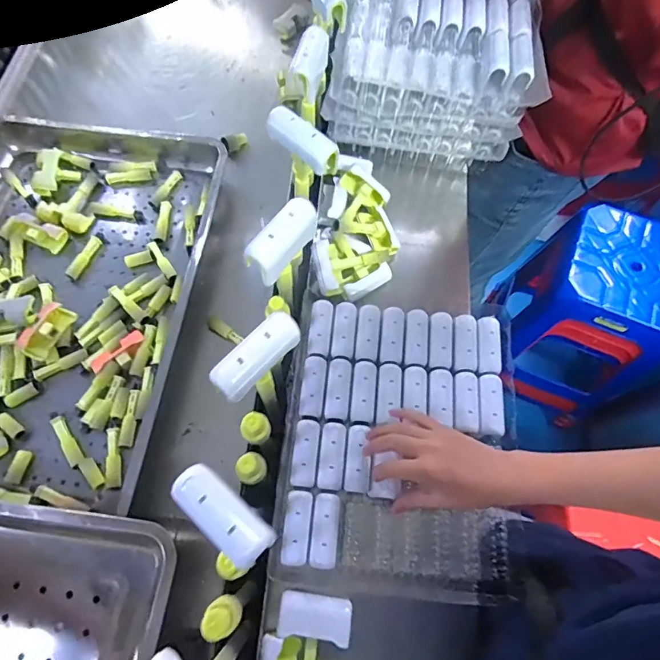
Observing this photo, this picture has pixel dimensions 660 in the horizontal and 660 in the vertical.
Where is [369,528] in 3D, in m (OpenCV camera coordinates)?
(0.045, 0.226, 0.510)

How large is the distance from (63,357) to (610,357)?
109.8cm

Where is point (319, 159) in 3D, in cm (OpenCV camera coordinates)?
(-1.0, -16.2, 42.7)

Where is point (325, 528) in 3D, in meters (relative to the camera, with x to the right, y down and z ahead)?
(-0.005, 0.220, 0.496)

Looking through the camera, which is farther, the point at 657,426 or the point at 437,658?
the point at 657,426

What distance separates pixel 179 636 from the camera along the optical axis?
0.41 metres

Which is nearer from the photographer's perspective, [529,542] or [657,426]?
[529,542]

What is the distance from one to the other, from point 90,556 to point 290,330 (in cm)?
33.6

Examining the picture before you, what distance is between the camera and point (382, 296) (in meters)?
0.66

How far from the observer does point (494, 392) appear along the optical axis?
56.2cm

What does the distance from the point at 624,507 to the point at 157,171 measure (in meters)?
0.76

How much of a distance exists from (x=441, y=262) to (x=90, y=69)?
89.6 cm

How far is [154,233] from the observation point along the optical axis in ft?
2.23

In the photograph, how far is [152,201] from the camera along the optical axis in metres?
0.70

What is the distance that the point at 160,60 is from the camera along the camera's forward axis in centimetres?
87.6

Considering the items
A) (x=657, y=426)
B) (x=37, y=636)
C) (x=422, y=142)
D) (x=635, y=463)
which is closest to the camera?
(x=635, y=463)

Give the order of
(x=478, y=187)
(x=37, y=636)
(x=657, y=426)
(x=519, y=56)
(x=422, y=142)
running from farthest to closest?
1. (x=657, y=426)
2. (x=478, y=187)
3. (x=422, y=142)
4. (x=519, y=56)
5. (x=37, y=636)

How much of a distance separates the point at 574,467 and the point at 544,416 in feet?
3.73

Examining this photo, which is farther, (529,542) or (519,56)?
(519,56)

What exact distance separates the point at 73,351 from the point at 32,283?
0.12m

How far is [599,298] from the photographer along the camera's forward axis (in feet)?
3.11

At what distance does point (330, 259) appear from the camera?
0.64 metres

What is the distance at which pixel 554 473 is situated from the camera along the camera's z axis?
0.42 m
